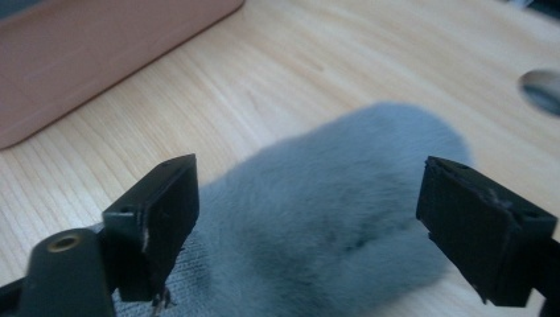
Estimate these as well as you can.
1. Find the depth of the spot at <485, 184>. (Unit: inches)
Close to 2.9in.
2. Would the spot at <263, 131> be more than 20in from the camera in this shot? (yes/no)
no
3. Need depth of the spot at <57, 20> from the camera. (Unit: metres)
0.160m.
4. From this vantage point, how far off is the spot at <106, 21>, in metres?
0.181m, roughly.
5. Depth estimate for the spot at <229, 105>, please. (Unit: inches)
It's about 8.3in away.
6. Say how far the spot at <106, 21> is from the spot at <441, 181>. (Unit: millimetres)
That's roughly 208mm.
